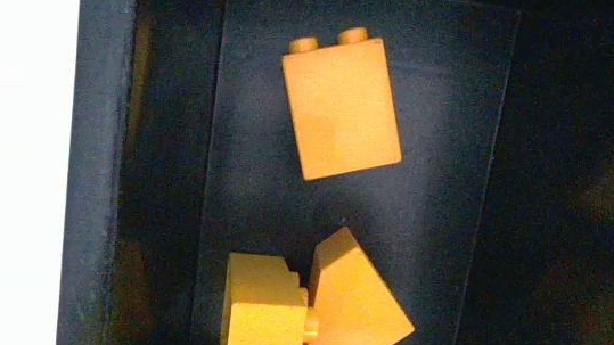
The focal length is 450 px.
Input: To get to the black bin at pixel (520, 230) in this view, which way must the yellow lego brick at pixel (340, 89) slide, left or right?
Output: right
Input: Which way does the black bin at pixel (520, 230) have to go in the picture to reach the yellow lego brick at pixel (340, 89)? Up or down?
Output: up
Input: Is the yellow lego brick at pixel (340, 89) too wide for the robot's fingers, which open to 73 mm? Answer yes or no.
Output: No.
